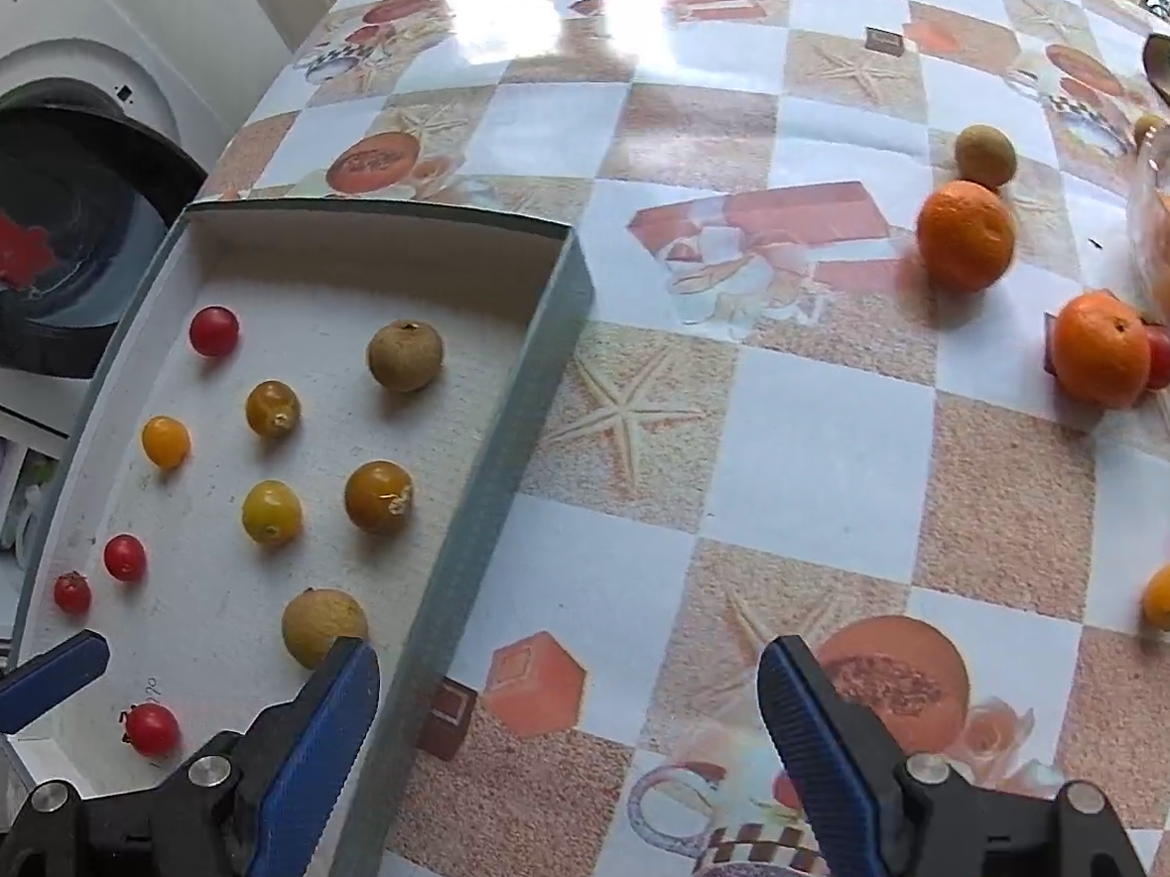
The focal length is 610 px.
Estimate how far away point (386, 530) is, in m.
0.184
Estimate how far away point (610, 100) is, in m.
0.229
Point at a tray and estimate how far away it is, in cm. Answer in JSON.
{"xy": [309, 274], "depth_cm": 23.6}
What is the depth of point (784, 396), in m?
0.179
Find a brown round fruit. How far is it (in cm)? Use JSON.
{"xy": [408, 349], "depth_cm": 18.8}
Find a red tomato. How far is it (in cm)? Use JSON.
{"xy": [148, 726], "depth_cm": 17.8}
